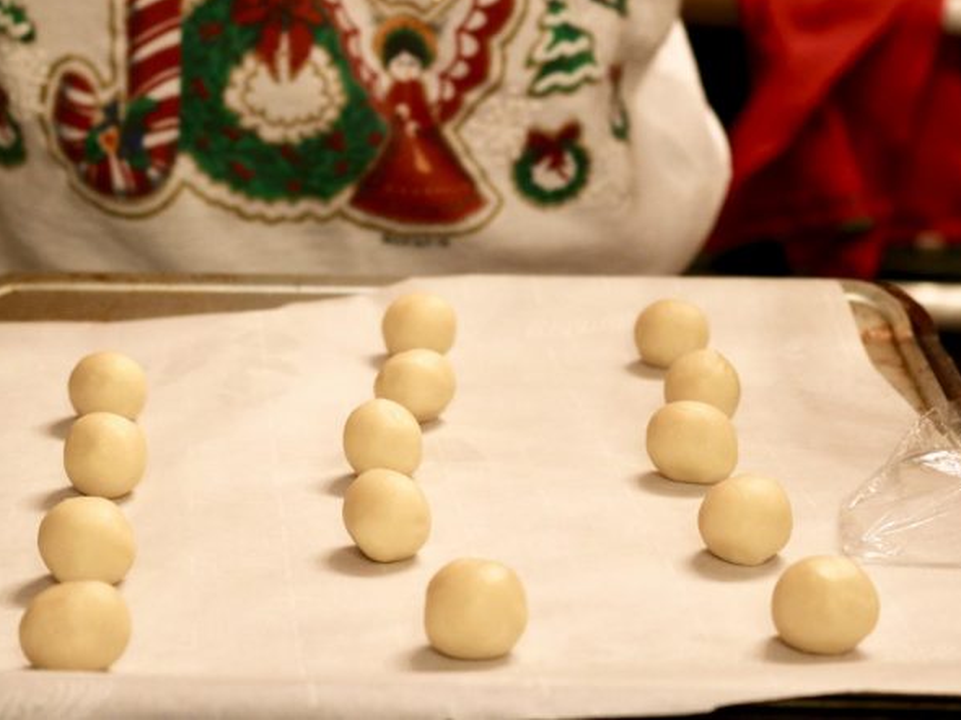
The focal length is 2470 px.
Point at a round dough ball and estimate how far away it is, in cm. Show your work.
Position in the image: (75, 627)
Endpoints: (18, 637), (131, 616)
Span in pixels = sqrt((131 - 18)^2 + (637 - 616)^2) = 115 px
Real span: about 3.5 cm
Depth = focal length * real span / span in pixels = 2470 * 3.5 / 115 = 75.2 cm
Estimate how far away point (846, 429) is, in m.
0.898
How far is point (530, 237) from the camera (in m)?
1.027
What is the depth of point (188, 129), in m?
1.006
